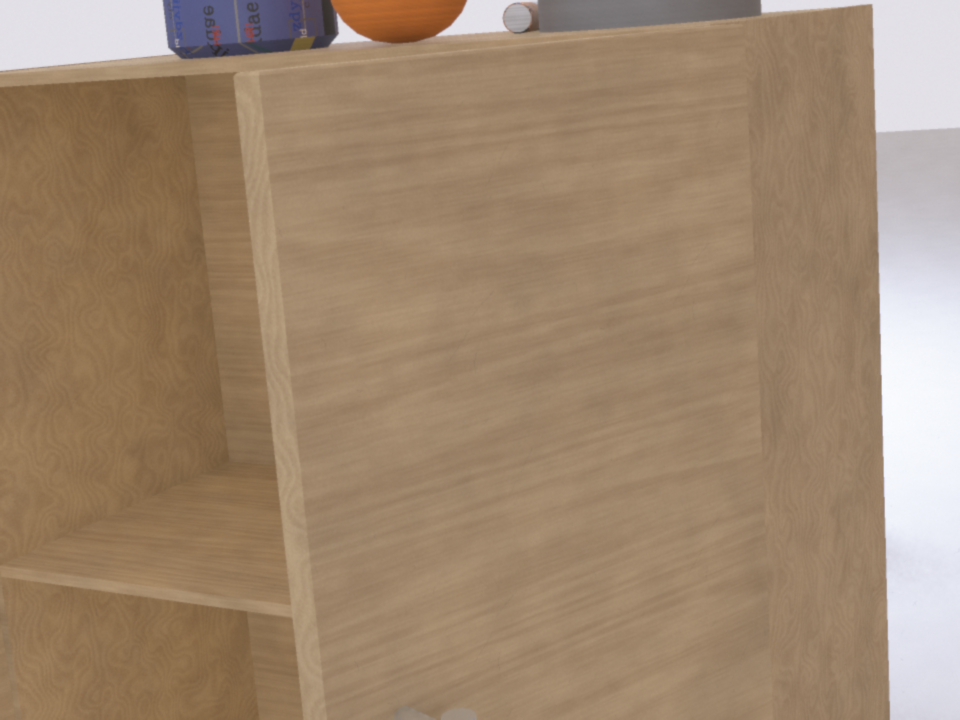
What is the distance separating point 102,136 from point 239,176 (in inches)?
3.64

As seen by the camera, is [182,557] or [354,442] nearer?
[354,442]

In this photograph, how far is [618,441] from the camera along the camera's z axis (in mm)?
570

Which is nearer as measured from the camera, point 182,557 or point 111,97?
point 182,557

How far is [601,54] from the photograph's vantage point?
543 millimetres

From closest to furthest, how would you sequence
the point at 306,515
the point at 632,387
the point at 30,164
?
the point at 306,515 < the point at 632,387 < the point at 30,164

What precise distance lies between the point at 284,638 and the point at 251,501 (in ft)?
0.47

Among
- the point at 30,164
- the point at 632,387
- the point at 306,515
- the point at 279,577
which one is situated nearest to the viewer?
the point at 306,515

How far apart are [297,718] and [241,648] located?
0.194ft

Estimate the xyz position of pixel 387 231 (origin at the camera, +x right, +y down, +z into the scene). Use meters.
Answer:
(-0.029, -0.040, 0.494)

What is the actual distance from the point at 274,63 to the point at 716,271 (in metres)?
0.23

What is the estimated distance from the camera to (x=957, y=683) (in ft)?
4.05

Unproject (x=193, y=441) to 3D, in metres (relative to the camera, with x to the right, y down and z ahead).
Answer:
(-0.179, 0.051, 0.996)

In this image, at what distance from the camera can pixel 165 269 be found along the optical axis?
967mm

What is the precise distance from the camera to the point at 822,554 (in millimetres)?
730

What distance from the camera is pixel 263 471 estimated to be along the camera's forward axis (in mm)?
999

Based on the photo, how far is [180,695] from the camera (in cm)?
99.4

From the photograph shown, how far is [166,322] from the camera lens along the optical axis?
97.0cm

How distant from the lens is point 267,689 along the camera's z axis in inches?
41.63

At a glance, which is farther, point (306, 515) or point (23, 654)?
point (23, 654)

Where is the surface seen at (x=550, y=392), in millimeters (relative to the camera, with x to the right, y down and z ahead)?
(24, 11, 546)

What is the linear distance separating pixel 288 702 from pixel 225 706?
4.2cm

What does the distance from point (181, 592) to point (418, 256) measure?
35.5 centimetres
